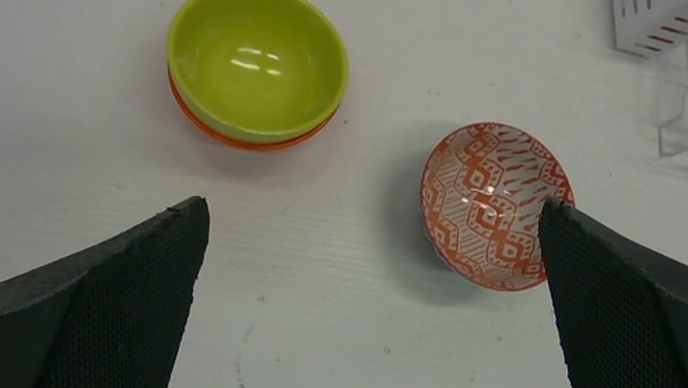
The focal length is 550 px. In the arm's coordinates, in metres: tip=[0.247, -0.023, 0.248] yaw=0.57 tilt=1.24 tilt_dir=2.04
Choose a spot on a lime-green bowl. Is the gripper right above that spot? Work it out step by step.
Lime-green bowl: at (256, 56)
Going straight down, the gripper lands at: (278, 309)
Gap right in the picture ≈ -0.032 m
Gap up in the picture ≈ 0.163 m
Picture right, in the arm's axes = (cos(yaw), sin(yaw)) = (cos(0.57), sin(0.57)) = (0.842, 0.540)
Picture up, in the arm's axes = (-sin(yaw), cos(yaw)) = (-0.540, 0.842)
Move = gap right · picture right + gap up · picture up = -0.032 · (0.842, 0.540) + 0.163 · (-0.540, 0.842) = (-0.115, 0.120) m
Goal = tip + move = (0.247, -0.023) + (-0.115, 0.120) = (0.132, 0.097) m
Distance to move = √((-0.115)² + 0.120²) = 0.166 m
Lined up (within 0.02 m)? 0.166 ≥ 0.02, so no
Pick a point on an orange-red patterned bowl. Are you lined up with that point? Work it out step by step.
Orange-red patterned bowl: at (490, 175)
Going straight down, the gripper lands at: (278, 309)
Gap right in the picture ≈ 0.150 m
Gap up in the picture ≈ 0.100 m
Picture right, in the arm's axes = (cos(yaw), sin(yaw)) = (cos(0.57), sin(0.57)) = (0.842, 0.540)
Picture up, in the arm's axes = (-sin(yaw), cos(yaw)) = (-0.540, 0.842)
Move = gap right · picture right + gap up · picture up = 0.150 · (0.842, 0.540) + 0.100 · (-0.540, 0.842) = (0.072, 0.165) m
Goal = tip + move = (0.247, -0.023) + (0.072, 0.165) = (0.319, 0.142) m
Distance to move = √(0.072² + 0.165²) = 0.180 m
Lined up (within 0.02 m)? 0.180 ≥ 0.02, so no
